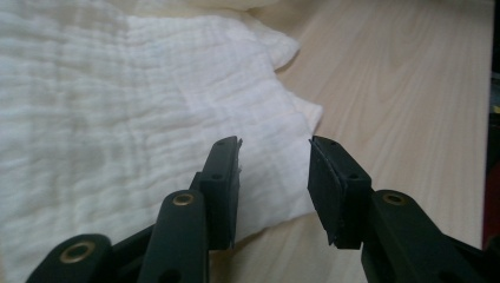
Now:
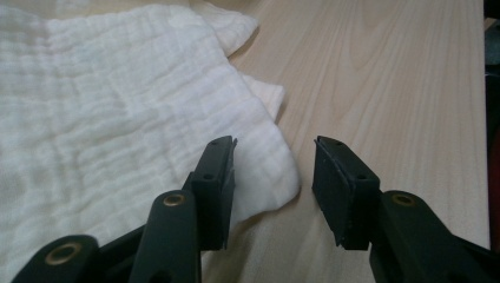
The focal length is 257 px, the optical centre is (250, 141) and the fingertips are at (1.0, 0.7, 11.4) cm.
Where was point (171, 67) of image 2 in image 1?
[228, 74]
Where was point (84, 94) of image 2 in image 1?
[154, 86]
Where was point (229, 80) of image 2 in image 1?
[276, 94]
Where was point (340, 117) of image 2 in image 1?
[365, 140]
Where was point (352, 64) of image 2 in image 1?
[377, 96]
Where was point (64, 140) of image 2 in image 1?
[136, 124]
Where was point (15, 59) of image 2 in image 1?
[102, 47]
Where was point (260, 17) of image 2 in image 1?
[301, 40]
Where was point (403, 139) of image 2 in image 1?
[417, 167]
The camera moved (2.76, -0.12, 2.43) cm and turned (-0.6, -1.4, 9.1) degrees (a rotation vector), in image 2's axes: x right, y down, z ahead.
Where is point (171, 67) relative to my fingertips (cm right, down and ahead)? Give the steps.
Match in image 1: (228, 74)
Lens distortion: small
Without the rotation = (228, 74) rotated by (0.6, 1.4, -9.1) degrees = (224, 75)
Parallax in x = 224 - 171 = 53 px
Pixels from centre = 224 - 250 = -26 px
Depth = (focal length · move right - pixels from centre · move ahead) / parallax = (257 · 2.76 - (-26) · 2.43) / 53 = (709.32 - (-63.18)) / 53 = 772.5 / 53 = 14.6 cm
Right of the camera = (x - centre x) · depth / focal length = (171 - 250) · 14.6 / 257 = -4.5 cm
Down from the camera = (y - centre y) · depth / focal length = (67 - 141) · 14.6 / 257 = -4.2 cm
From the fingertips = (right, down, depth) - fingertips = (-4.5, -4.2, 14.6) - (1.0, 0.7, 11.4) = (-5.5, -4.9, 3.2) cm
Between the fingers? no
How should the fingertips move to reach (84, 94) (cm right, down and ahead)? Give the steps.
Match in image 1: (154, 86)
Lens distortion: small
Without the rotation = (154, 86) rotated by (0.6, 1.4, -9.1) degrees = (153, 99)
Parallax in x = 153 - 84 = 69 px
Pixels from centre = 153 - 250 = -97 px
Depth = (focal length · move right - pixels from centre · move ahead) / parallax = (257 · 2.76 - (-97) · 2.43) / 69 = (709.32 - (-235.71)) / 69 = 945.03 / 69 = 13.7 cm
Right of the camera = (x - centre x) · depth / focal length = (84 - 250) · 13.7 / 257 = -8.8 cm
Down from the camera = (y - centre y) · depth / focal length = (94 - 141) · 13.7 / 257 = -2.5 cm
From the fingertips = (right, down, depth) - fingertips = (-8.8, -2.5, 13.7) - (1.0, 0.7, 11.4) = (-9.8, -3.2, 2.3) cm
Between the fingers? no
